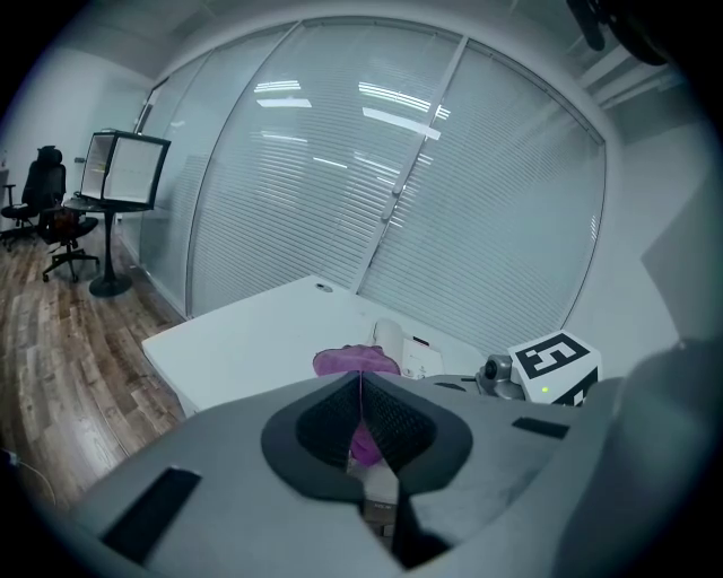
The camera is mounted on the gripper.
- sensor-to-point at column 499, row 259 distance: 595 millimeters
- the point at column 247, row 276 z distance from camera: 775 millimeters
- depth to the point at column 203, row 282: 849 millimeters
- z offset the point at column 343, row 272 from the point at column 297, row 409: 631 millimeters
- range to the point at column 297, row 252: 707 millimeters
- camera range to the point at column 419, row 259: 652 millimeters
